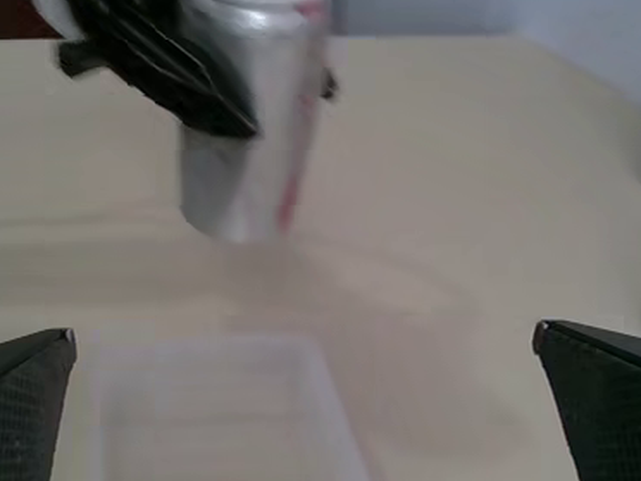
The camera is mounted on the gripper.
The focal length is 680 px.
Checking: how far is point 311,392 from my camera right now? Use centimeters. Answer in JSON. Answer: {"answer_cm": 33.6}
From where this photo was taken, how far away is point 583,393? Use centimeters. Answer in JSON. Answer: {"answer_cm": 9.3}
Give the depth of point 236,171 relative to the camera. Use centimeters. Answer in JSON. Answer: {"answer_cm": 26.8}
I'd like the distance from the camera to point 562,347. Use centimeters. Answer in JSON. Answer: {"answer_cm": 9.9}
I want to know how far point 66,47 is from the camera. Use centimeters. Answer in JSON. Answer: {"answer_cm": 26.2}
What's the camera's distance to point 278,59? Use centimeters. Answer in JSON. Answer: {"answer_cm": 23.6}
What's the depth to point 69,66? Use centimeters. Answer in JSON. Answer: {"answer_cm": 26.5}
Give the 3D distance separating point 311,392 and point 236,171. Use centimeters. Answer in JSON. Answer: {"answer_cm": 12.5}
